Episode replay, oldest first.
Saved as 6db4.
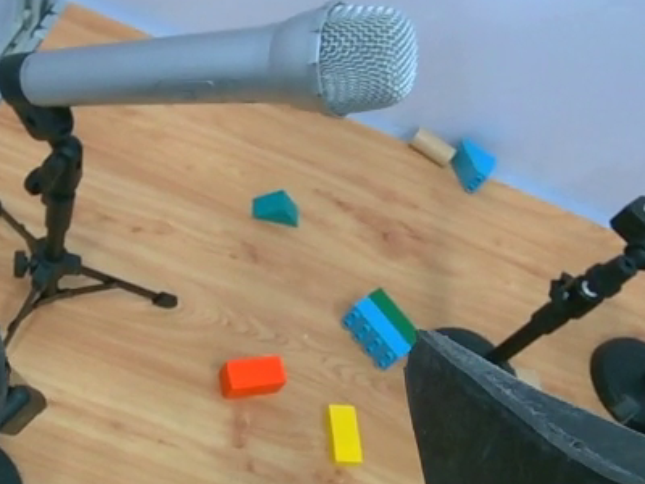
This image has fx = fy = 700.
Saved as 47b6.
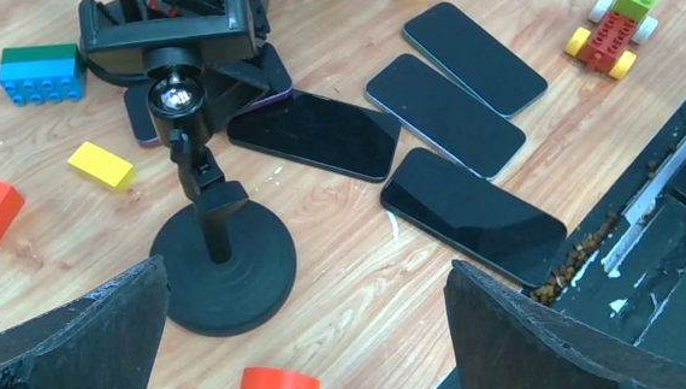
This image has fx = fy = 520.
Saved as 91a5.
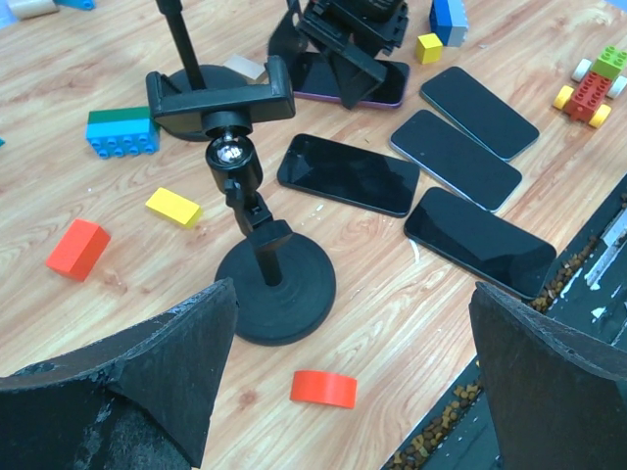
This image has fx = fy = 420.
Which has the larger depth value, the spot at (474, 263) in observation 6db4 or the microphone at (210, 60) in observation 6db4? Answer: Of the spot at (474, 263) in observation 6db4 and the microphone at (210, 60) in observation 6db4, the more distant from the viewpoint is the spot at (474, 263) in observation 6db4.
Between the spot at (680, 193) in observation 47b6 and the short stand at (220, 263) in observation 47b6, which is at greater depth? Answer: Comparing the spot at (680, 193) in observation 47b6 with the short stand at (220, 263) in observation 47b6, the object at greater depth is the spot at (680, 193) in observation 47b6.
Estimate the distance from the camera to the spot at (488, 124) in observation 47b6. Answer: The camera is separated from the spot at (488, 124) in observation 47b6 by 48.6cm.
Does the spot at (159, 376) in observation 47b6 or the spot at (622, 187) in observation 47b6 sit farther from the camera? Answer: Checking the spot at (159, 376) in observation 47b6 against the spot at (622, 187) in observation 47b6, the farther from the camera turns out to be the spot at (622, 187) in observation 47b6.
